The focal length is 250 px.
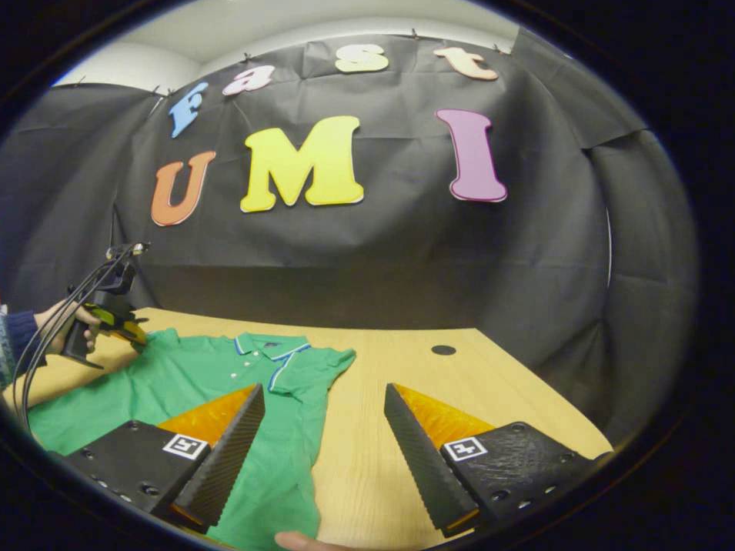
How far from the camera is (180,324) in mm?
545

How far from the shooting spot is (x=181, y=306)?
647 mm

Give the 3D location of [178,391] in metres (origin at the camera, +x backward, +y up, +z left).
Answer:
(-0.256, -0.208, 0.286)

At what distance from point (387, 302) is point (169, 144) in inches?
44.25

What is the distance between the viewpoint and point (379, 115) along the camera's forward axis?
1.836 feet

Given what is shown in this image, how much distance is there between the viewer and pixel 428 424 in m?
0.09

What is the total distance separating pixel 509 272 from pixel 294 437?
1.955 ft

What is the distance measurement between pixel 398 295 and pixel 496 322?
28.3 centimetres

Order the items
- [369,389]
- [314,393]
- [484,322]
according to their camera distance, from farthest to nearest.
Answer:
[484,322] > [369,389] > [314,393]

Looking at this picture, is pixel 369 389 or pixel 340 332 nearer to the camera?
pixel 369 389

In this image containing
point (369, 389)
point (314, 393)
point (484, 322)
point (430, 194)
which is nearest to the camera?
point (314, 393)

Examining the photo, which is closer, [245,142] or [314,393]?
[314,393]

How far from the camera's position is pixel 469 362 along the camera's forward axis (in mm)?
423

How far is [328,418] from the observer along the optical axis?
271 mm

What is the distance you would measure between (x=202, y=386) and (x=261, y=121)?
33.56 inches

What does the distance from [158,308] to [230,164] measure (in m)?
0.65

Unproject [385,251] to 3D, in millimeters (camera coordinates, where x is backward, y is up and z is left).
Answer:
(-573, 64, -44)

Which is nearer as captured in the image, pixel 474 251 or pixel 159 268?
pixel 474 251

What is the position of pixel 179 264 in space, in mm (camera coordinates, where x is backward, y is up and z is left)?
(-611, 45, 587)

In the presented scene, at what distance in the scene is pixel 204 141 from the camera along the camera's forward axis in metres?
0.62

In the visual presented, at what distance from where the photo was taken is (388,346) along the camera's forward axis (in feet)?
1.70

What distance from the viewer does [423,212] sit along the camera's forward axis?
546 millimetres

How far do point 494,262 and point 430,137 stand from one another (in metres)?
0.39
